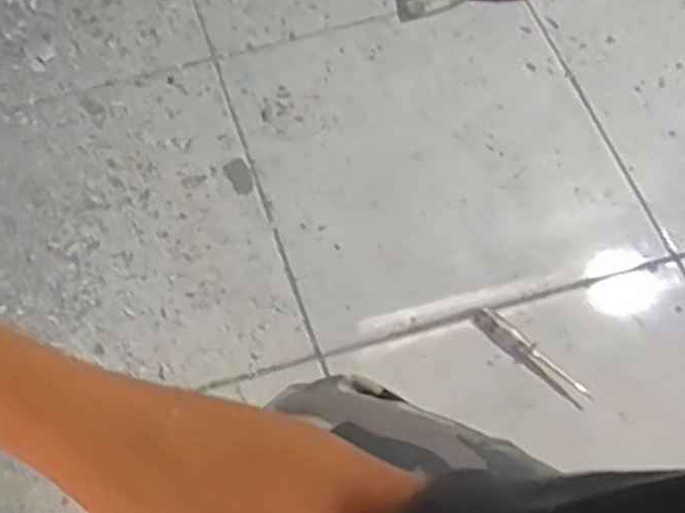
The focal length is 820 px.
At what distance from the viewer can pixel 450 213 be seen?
3.140 feet

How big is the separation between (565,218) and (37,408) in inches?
28.78

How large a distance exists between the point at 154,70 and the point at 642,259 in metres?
0.59

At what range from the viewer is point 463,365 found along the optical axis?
874 mm

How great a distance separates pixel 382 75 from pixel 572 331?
0.37 m

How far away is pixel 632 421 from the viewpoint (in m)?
0.86

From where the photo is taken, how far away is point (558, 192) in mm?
984

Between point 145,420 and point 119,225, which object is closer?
point 145,420

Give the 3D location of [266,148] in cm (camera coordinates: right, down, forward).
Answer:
(-9.3, -12.6, 95.6)

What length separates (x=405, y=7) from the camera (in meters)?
1.07

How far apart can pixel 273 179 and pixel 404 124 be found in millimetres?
175

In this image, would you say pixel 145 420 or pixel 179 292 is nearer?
pixel 145 420

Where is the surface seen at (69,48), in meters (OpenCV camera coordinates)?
(-0.340, -0.259, 0.977)

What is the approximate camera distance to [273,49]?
1.02m

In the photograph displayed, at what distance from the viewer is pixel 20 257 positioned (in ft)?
2.82

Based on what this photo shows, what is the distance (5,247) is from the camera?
86.1cm

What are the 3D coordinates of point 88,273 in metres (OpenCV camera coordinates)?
(-0.281, 0.019, 0.865)

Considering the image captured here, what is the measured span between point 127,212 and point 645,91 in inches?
24.68

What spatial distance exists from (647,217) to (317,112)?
385mm

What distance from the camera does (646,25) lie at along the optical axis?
42.35 inches
